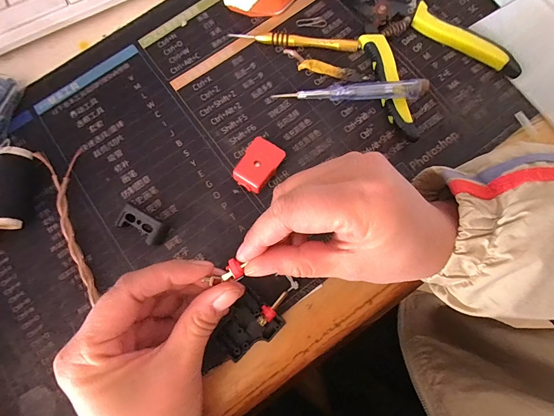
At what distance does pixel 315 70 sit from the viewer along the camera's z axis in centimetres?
27.2

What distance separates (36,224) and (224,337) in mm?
177

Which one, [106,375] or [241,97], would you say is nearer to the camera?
[106,375]

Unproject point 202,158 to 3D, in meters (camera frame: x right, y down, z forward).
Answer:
(-0.063, -0.042, 0.264)

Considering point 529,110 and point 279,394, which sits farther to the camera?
point 279,394

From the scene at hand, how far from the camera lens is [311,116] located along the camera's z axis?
266 millimetres

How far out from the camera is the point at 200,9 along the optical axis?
0.970 ft

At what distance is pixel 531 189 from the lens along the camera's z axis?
0.593ft

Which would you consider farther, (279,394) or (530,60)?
(279,394)

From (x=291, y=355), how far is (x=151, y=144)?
0.206m

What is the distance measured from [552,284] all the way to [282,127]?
0.208 metres

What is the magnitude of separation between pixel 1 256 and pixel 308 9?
0.340 meters

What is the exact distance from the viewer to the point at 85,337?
151 millimetres

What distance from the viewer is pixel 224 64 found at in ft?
0.934

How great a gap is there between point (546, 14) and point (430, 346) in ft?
1.021

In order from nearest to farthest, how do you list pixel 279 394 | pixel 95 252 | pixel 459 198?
1. pixel 459 198
2. pixel 95 252
3. pixel 279 394

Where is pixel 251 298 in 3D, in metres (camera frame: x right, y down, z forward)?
(-0.019, 0.068, 0.233)

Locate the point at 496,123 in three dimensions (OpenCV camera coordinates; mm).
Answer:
(186, -72, 266)

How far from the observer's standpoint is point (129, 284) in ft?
0.528

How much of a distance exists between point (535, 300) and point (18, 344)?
1.161ft

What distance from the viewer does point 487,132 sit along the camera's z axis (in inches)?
10.35

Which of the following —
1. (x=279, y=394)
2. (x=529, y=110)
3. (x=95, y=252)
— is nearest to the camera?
(x=95, y=252)

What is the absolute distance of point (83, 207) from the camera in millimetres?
255
